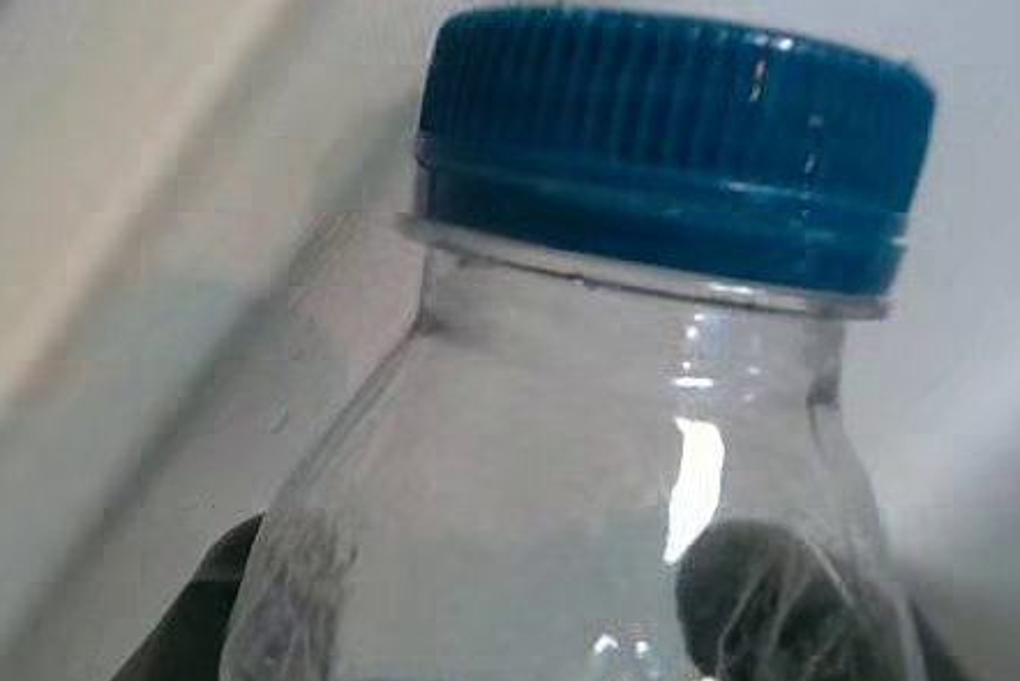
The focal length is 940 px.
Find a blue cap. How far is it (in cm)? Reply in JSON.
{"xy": [721, 148], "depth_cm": 5.8}
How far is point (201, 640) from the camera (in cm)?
7.4
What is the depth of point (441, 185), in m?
0.07
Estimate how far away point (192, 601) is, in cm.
7.7
